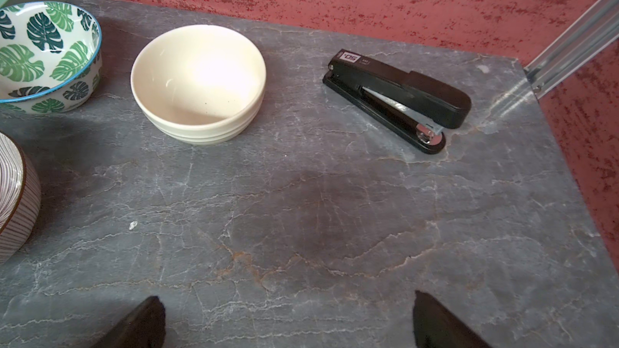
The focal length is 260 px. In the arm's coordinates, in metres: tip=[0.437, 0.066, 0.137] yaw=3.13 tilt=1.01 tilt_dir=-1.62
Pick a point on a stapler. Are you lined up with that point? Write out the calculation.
Stapler: at (418, 106)
Where the gripper would land if lowered vertically: (273, 320)
Gap right in the picture ≈ 0.137 m
Gap up in the picture ≈ 0.175 m
Picture right, in the arm's axes = (cos(yaw), sin(yaw)) = (cos(3.13), sin(3.13)) = (-1.000, 0.012)
Picture up, in the arm's axes = (-sin(yaw), cos(yaw)) = (-0.012, -1.000)
Move = gap right * picture right + gap up * picture up = 0.137 * (-1.000, 0.012) + 0.175 * (-0.012, -1.000) = (-0.139, -0.173) m
Target = tip + move = (0.437, 0.066) + (-0.139, -0.173) = (0.298, -0.107) m
Length of the move = sqrt((-0.139)^2 + (-0.173)^2) = 0.222 m
Lined up (within 0.02 m)? 0.222 >= 0.02, so no
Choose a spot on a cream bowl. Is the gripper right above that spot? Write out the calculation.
Cream bowl: at (197, 77)
Where the gripper would land if lowered vertically: (273, 320)
Gap right in the picture ≈ -0.087 m
Gap up in the picture ≈ 0.205 m
Picture right, in the arm's axes = (cos(yaw), sin(yaw)) = (cos(3.13), sin(3.13)) = (-1.000, 0.012)
Picture up, in the arm's axes = (-sin(yaw), cos(yaw)) = (-0.012, -1.000)
Move = gap right * picture right + gap up * picture up = -0.087 * (-1.000, 0.012) + 0.205 * (-0.012, -1.000) = (0.085, -0.206) m
Target = tip + move = (0.437, 0.066) + (0.085, -0.206) = (0.522, -0.140) m
Length of the move = sqrt(0.085^2 + (-0.206)^2) = 0.223 m
Lined up (within 0.02 m)? 0.223 >= 0.02, so no
